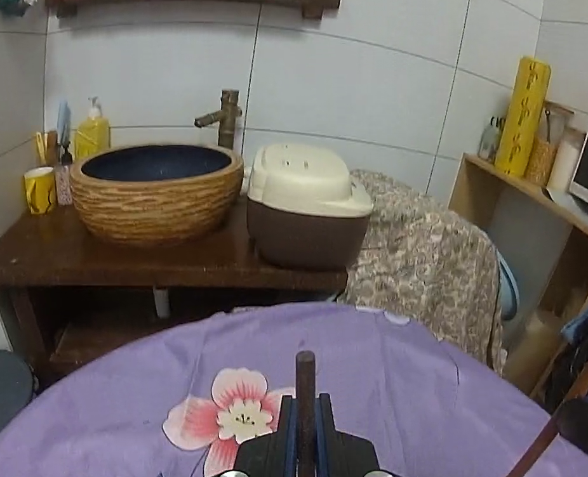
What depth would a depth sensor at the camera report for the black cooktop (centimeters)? can't see any black cooktop
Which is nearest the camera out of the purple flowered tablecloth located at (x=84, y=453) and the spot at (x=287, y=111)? purple flowered tablecloth located at (x=84, y=453)
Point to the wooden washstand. (x=153, y=262)
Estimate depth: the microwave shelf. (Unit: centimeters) 68.6
